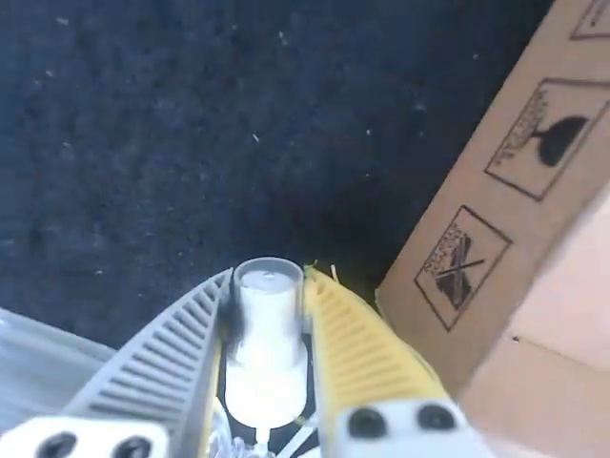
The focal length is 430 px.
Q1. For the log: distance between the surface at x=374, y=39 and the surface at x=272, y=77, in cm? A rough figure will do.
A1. about 3 cm

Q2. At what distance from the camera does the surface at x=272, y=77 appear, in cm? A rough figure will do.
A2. about 12 cm

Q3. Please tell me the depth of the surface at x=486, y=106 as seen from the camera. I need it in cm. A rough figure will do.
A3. about 12 cm

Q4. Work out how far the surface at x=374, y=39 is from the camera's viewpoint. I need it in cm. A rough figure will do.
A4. about 12 cm

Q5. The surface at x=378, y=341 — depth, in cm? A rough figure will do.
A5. about 10 cm

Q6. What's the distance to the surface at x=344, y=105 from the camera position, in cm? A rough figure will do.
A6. about 12 cm

